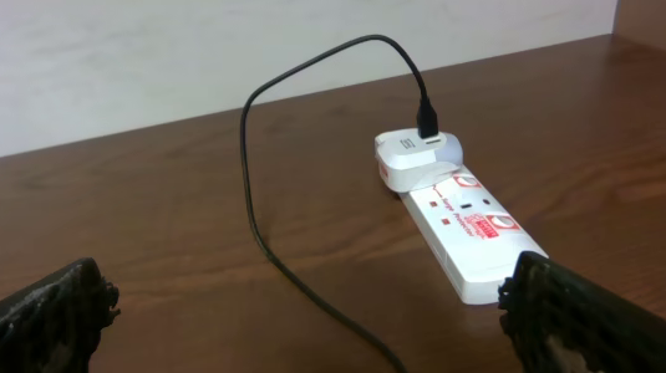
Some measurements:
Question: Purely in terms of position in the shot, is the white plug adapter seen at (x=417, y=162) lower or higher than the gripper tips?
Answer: higher

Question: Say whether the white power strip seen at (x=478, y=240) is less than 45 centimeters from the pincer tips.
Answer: yes

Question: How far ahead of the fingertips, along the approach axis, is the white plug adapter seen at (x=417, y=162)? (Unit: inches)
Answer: approximately 8.9 inches

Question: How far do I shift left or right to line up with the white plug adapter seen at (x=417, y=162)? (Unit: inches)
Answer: right: 3.8 inches

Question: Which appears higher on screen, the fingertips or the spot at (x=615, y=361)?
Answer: the fingertips

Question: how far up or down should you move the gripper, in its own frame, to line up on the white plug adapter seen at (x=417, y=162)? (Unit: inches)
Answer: down: 3.1 inches

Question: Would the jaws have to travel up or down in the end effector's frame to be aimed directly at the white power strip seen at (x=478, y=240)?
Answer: down

